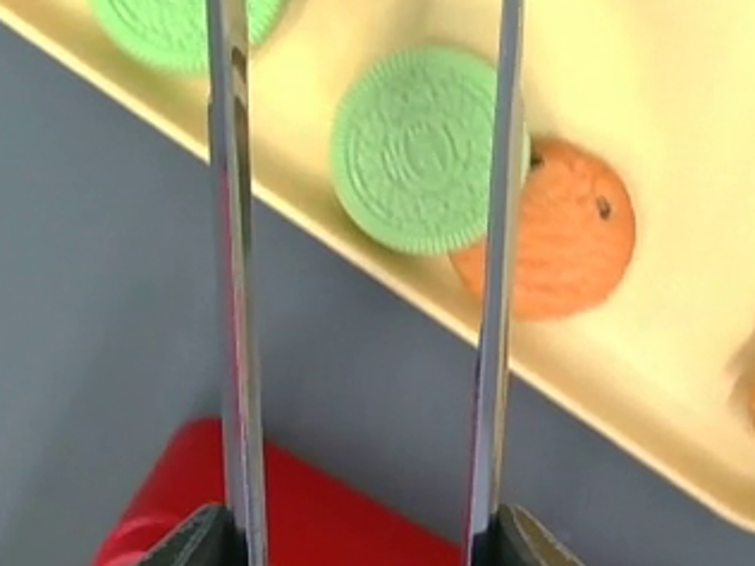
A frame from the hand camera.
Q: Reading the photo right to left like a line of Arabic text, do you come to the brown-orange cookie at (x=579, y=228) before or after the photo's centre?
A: before
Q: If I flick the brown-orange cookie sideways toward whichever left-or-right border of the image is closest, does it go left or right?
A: right
